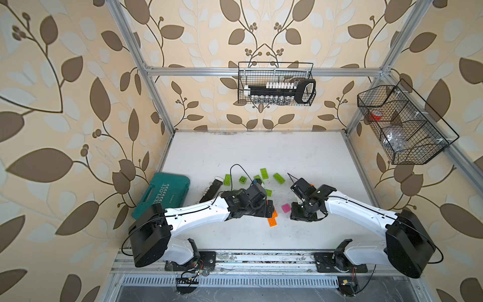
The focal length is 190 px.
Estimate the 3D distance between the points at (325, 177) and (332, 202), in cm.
48.0
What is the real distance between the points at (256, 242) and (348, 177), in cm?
60.7
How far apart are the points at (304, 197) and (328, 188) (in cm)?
9.3
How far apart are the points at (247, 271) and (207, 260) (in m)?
0.17
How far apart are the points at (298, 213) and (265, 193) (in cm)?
21.9
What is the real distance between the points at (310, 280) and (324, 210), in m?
0.33
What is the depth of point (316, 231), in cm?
83.3
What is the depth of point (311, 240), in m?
0.82
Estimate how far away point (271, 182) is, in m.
0.99
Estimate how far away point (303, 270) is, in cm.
74.3
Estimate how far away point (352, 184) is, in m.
0.98
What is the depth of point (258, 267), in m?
0.74
